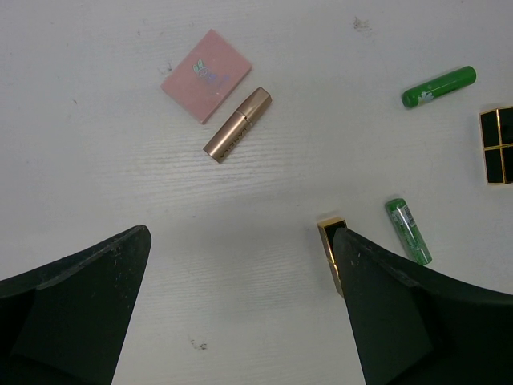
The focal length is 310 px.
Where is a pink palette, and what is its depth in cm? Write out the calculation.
Location: (212, 68)
Endpoints: (181, 105), (232, 47)
Size in pixels = sqrt((232 - 181)**2 + (105 - 47)**2) = 77 px
Physical size ~ 7.3 cm
Depth = focal length * physical size / size in pixels = 310 * 7.3 / 77 = 29.4 cm
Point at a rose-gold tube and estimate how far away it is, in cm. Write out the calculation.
Location: (253, 107)
Endpoints: (212, 156), (266, 92)
Size in pixels = sqrt((266 - 212)**2 + (156 - 92)**2) = 84 px
Physical size ~ 7.7 cm
Depth = focal length * physical size / size in pixels = 310 * 7.7 / 84 = 28.4 cm
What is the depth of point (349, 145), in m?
0.31
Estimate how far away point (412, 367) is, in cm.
7.9
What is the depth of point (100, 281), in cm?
10.3
